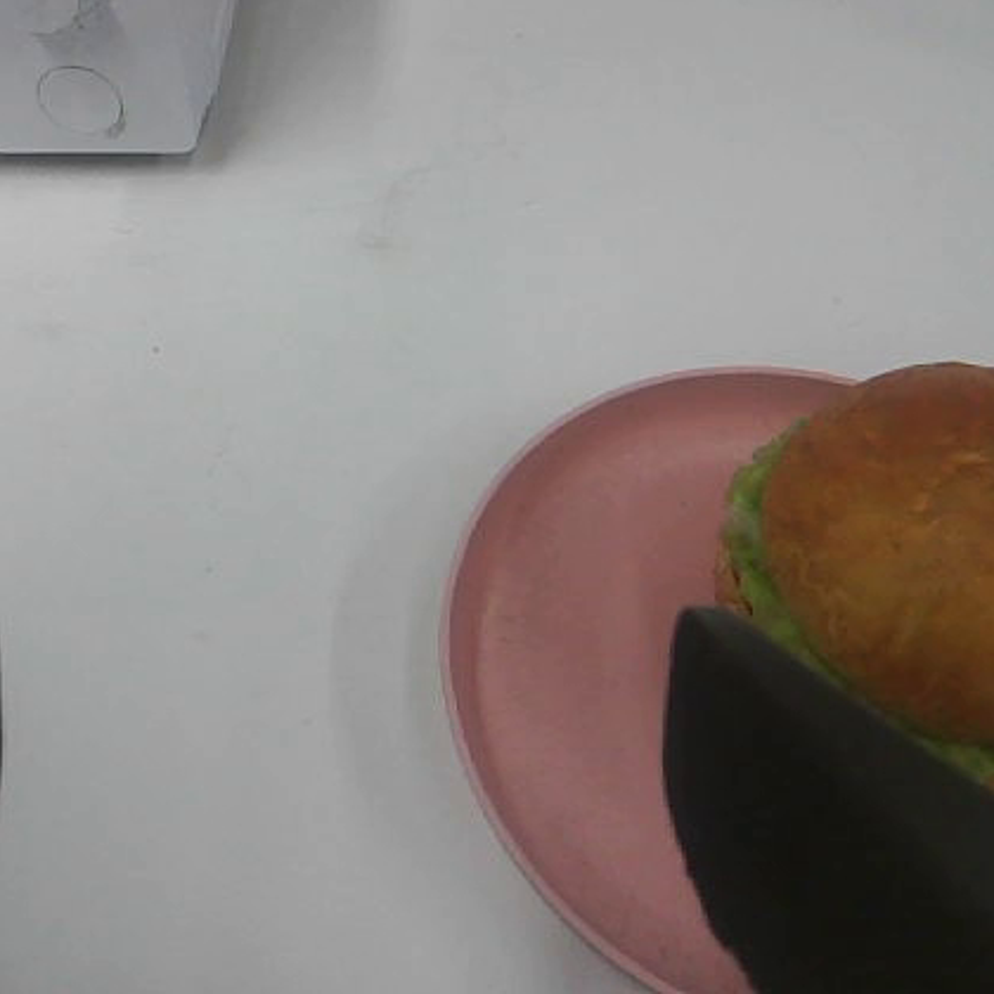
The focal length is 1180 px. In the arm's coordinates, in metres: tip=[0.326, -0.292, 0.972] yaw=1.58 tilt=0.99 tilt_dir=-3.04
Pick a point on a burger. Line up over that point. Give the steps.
Burger: pixel (926, 550)
Where the gripper would land: below the picture
Offset right in the picture: about 0.120 m
Offset up in the picture: about 0.081 m
Picture right, in the arm's axes = (cos(yaw), sin(yaw)) = (cos(1.58), sin(1.58)) = (-0.009, 1.000)
Picture up, in the arm's axes = (-sin(yaw), cos(yaw)) = (-1.000, -0.009)
Move = offset right * picture right + offset up * picture up = 0.120 * (-0.009, 1.000) + 0.081 * (-1.000, -0.009) = (-0.082, 0.119) m
Goal = tip + move = (0.326, -0.292) + (-0.082, 0.119) = (0.244, -0.173) m
Length of the move = sqrt((-0.082)^2 + 0.119^2) = 0.145 m
Lined up before the move (within 0.02 m)? 0.145 >= 0.02, so no
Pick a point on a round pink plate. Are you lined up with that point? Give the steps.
Round pink plate: pixel (585, 642)
Where the gripper would land: below the picture
Offset right in the picture: about 0.052 m
Offset up in the picture: about 0.105 m
Picture right, in the arm's axes = (cos(yaw), sin(yaw)) = (cos(1.58), sin(1.58)) = (-0.009, 1.000)
Picture up, in the arm's axes = (-sin(yaw), cos(yaw)) = (-1.000, -0.009)
Move = offset right * picture right + offset up * picture up = 0.052 * (-0.009, 1.000) + 0.105 * (-1.000, -0.009) = (-0.105, 0.051) m
Goal = tip + move = (0.326, -0.292) + (-0.105, 0.051) = (0.221, -0.241) m
Length of the move = sqrt((-0.105)^2 + 0.051^2) = 0.117 m
Lined up (within 0.02 m)? 0.117 >= 0.02, so no
